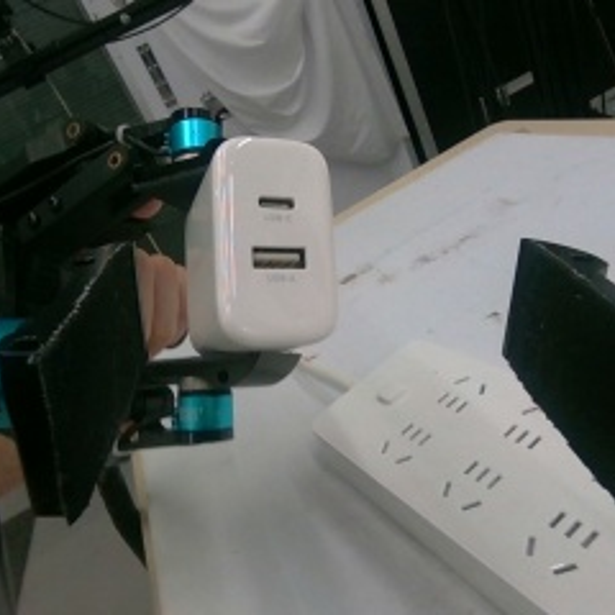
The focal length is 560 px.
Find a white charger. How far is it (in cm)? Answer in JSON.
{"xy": [257, 234], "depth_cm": 12.2}
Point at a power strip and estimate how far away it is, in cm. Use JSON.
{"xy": [442, 442], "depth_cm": 25.6}
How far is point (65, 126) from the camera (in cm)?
17.6
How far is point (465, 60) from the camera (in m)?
1.188
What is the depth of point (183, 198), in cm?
16.4
